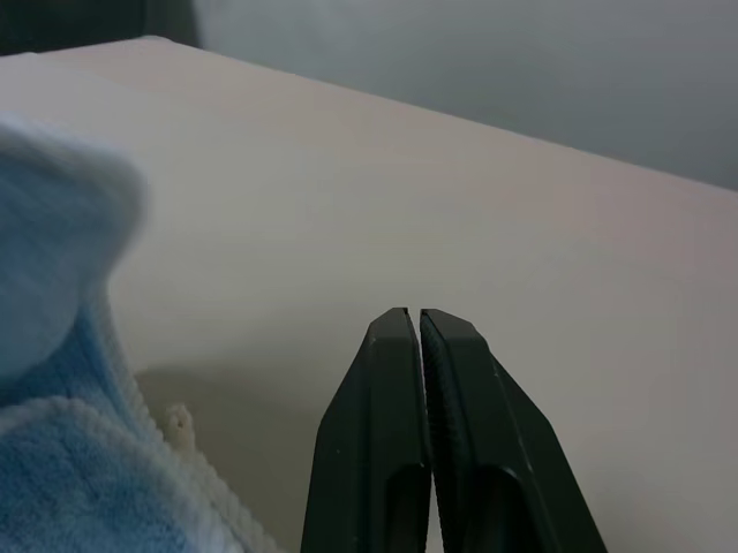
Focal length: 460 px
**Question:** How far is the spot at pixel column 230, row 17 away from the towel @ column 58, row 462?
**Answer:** 94.5 cm

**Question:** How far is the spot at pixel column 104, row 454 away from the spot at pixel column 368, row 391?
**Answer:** 9.1 cm

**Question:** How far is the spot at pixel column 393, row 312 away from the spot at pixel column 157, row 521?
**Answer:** 7.8 cm

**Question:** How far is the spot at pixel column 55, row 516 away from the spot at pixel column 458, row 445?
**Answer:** 10.6 cm

